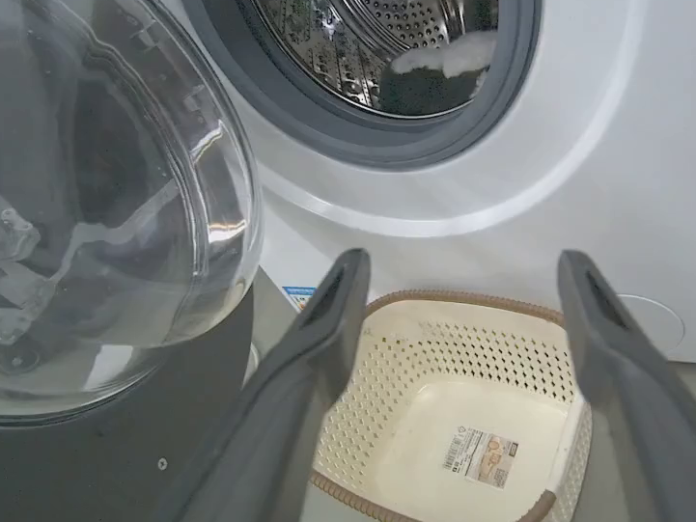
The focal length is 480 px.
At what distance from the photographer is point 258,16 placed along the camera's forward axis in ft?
1.714

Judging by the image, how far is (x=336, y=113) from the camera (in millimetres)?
553

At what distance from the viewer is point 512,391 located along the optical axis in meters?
0.581

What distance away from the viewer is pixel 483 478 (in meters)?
0.531

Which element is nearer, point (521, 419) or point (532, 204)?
point (532, 204)

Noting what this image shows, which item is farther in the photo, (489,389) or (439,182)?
(489,389)

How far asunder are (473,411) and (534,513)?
0.254m

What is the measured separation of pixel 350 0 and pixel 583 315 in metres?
0.739

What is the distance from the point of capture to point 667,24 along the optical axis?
0.862ft

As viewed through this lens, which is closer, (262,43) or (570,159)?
(570,159)

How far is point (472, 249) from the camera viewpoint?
502 mm

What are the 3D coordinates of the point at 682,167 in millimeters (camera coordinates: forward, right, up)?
(321, 258, 73)

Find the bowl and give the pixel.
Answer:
(27,183)

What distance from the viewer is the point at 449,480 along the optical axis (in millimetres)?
549

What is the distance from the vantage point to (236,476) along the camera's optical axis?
0.069 meters

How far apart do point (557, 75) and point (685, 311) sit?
0.274 m

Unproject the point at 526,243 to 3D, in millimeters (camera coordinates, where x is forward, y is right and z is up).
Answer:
(457, 180, 17)

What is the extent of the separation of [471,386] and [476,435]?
6.9 centimetres
